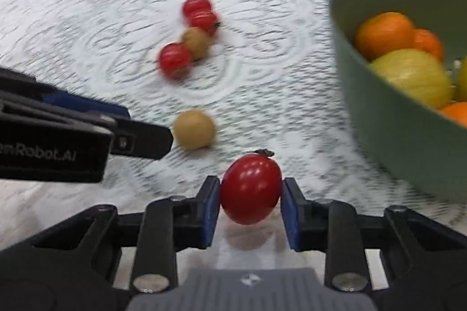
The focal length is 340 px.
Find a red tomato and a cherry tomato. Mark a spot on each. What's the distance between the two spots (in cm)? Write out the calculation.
Red tomato: pixel (252, 181), depth ≈ 13.6 cm
Cherry tomato: pixel (175, 57), depth ≈ 26.2 cm
Gap in the image plane ≈ 9.2 cm
Depth gap = 26.2 - 13.6 = 12.6 cm
Distance = sqrt(gap in the image plane^2 + depth gap^2) = sqrt(9.2^2 + 12.6^2) = 15.6 cm
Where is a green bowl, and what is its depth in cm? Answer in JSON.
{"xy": [448, 160], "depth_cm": 13.5}
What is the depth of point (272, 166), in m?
0.14
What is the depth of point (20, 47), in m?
0.33
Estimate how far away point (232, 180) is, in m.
0.14
